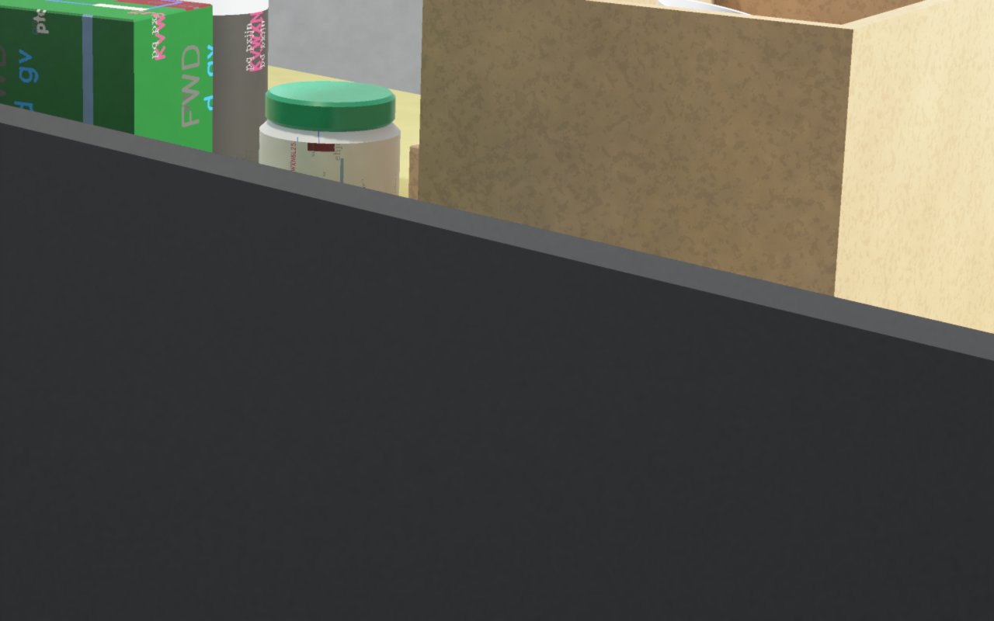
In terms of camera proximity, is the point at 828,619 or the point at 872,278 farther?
the point at 872,278

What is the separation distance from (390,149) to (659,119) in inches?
9.78

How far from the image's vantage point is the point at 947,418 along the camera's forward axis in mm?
543

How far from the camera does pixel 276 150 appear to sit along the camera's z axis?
1217 mm

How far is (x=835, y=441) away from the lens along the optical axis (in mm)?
565

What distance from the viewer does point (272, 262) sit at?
2.246ft

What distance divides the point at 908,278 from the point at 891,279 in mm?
21

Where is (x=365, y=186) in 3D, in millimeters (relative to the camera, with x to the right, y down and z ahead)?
(-66, -62, 1218)

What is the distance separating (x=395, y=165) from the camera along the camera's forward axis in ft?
4.049

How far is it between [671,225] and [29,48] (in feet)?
0.900

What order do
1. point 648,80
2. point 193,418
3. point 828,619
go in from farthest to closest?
point 648,80, point 193,418, point 828,619

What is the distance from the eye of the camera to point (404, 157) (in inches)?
70.18

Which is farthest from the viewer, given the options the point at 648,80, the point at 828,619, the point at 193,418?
the point at 648,80

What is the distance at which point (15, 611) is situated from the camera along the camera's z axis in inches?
31.46

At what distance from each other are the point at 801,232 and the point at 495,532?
0.377 m

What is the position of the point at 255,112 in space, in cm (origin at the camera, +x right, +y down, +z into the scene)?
(-14.5, -11.9, 145.1)

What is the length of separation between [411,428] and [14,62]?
1.263ft

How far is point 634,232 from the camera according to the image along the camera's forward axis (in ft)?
3.370

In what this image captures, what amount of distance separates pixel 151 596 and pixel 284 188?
0.489 feet

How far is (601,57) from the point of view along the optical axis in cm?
101.7

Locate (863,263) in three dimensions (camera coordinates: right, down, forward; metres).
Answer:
(0.153, -0.020, 1.011)

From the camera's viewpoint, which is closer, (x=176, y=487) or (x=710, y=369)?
(x=710, y=369)
